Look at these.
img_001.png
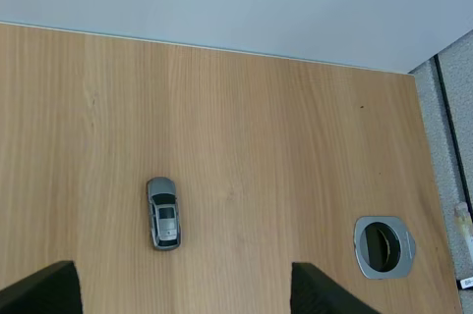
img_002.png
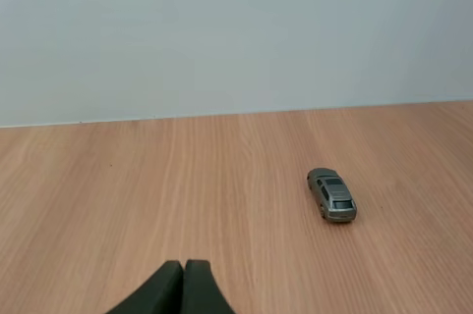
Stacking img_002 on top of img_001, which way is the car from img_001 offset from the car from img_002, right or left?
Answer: Left.
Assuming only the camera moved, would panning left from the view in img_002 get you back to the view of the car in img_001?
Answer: No.
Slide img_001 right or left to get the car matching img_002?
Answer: Right.
